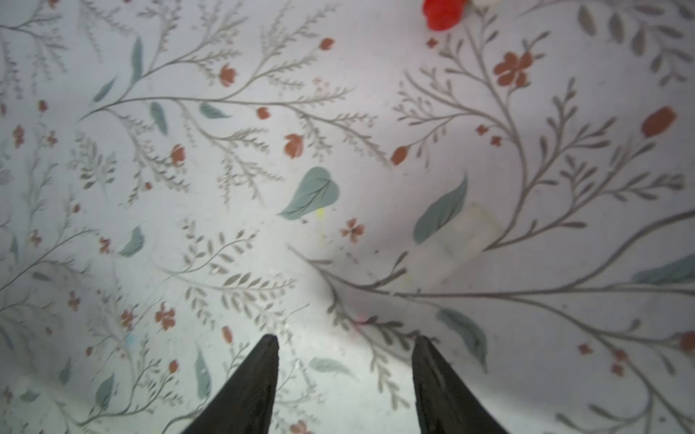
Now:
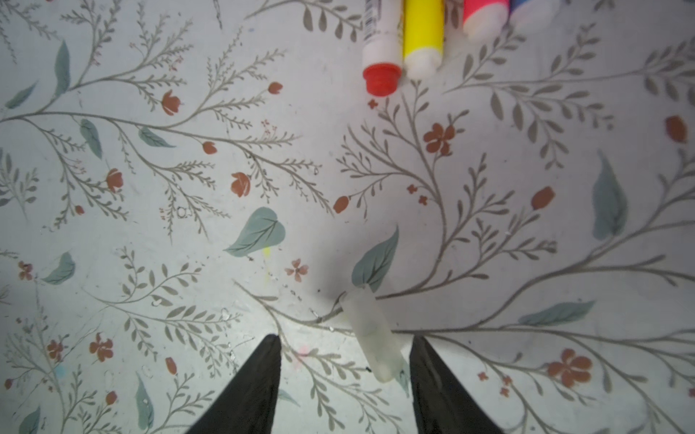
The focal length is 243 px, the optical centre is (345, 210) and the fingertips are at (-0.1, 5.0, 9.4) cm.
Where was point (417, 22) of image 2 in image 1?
out of view
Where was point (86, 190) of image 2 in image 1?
[154, 167]
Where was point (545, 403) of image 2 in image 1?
[679, 386]
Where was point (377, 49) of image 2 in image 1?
out of view
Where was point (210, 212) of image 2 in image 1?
[264, 177]
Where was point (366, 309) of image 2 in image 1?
[430, 271]
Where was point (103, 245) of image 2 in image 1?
[168, 217]
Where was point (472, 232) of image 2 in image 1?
[561, 173]
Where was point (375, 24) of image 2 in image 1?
out of view
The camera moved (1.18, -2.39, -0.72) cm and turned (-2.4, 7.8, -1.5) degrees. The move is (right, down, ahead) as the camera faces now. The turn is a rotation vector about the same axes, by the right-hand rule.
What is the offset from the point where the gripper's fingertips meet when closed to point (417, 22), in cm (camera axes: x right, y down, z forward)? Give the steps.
Same point in image 1: out of view, so can't triangulate
Depth by eye ~ 9.2 cm
Right of the camera ~ 2.7 cm
Down from the camera ~ -6.7 cm
From the fingertips = (right, down, depth) - fingertips = (2.7, -6.7, 9.2) - (-0.1, 5.0, 9.4) = (2.8, -11.7, -0.2) cm
Between the fingers? no
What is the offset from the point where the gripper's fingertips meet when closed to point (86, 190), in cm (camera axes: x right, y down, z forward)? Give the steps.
Same point in image 1: (154, 167)
Lens distortion: small
With the camera's turn undone = (154, 167) rotated by (2.4, -7.8, 1.5) degrees = (93, 144)
Disparity in y = 144 - 190 = -46 px
Pixels from centre = 144 - 210 = -66 px
Depth = (focal length * move down - pixels from centre * move ahead) / disparity = (243 * (-2.39) - (-66) * (-0.72)) / (-46) = (-580.77 - 47.52) / (-46) = -628.29 / (-46) = 13.7 cm
Right of the camera = (x - centre x) * depth / focal length = (86 - 345) * 13.7 / 243 = -14.6 cm
Down from the camera = (y - centre y) * depth / focal length = (190 - 210) * 13.7 / 243 = -1.1 cm
From the fingertips = (right, down, depth) - fingertips = (-14.6, -1.1, 13.7) - (-0.1, 5.0, 9.4) = (-14.5, -6.1, 4.3) cm
Between the fingers? no
